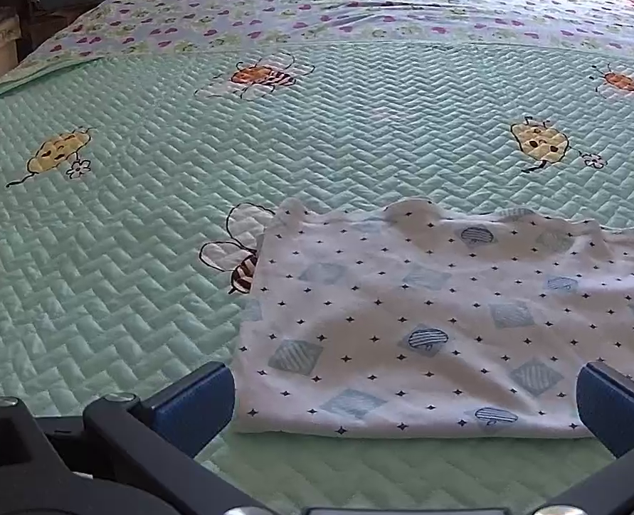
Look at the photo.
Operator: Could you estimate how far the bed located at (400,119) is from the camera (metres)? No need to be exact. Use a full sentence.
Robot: Along the camera's viewing axis, the bed located at (400,119) is 0.61 metres out.
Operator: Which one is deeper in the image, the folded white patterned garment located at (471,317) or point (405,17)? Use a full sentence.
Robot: Measured from the camera, the farther of point (405,17) and the folded white patterned garment located at (471,317) is point (405,17).
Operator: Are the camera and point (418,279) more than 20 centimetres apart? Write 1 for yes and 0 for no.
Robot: 1
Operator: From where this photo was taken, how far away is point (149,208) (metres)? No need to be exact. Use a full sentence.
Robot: Measured from the camera, point (149,208) is 0.49 metres away.
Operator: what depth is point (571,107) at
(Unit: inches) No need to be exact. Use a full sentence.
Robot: From the lens, point (571,107) is about 25 inches away.
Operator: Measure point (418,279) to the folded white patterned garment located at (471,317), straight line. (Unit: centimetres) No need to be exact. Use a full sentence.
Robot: Measured point to point, point (418,279) and the folded white patterned garment located at (471,317) are 5 centimetres apart.
